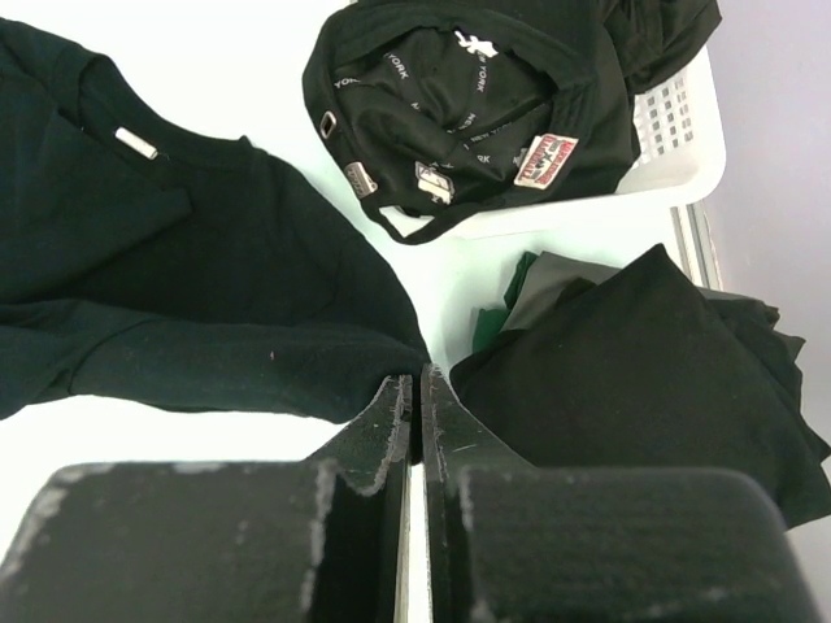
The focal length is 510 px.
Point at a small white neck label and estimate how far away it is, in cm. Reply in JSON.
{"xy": [134, 142], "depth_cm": 41.1}
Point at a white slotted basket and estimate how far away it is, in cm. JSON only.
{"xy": [679, 169], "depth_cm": 37.9}
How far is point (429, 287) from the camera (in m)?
0.44
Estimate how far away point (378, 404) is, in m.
0.11
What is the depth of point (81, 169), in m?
0.40
